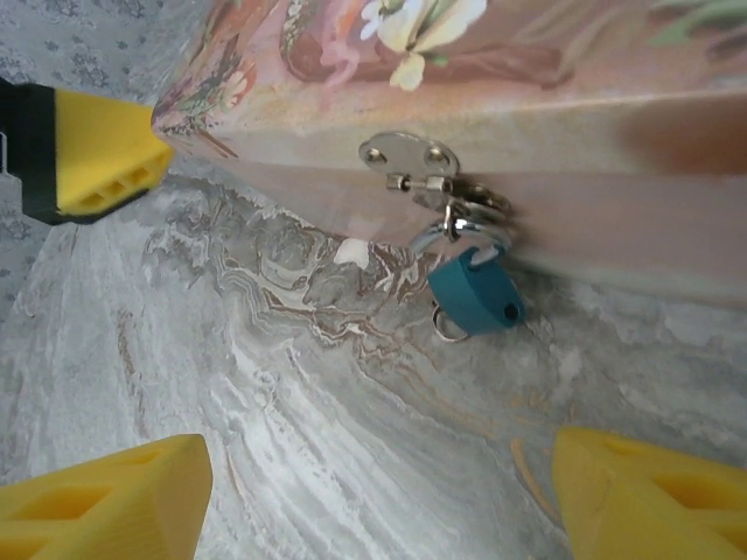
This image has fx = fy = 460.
**gripper to the pink illustrated book box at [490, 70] move?? left right up down fwd back
[inches]**
right: 0.7, up: 2.8, forward: 0.3

**I need the approach-axis distance from the fingertips to the teal padlock. [inches] Just the number.**
1.6

**Euclidean distance, fingertips → the metal hasp? [inches] Just the number.**
2.3

**Move the end effector until it points at the teal padlock — how far in each direction, sideways and vertical? [inches]**
right: 1.0, up: 0.6

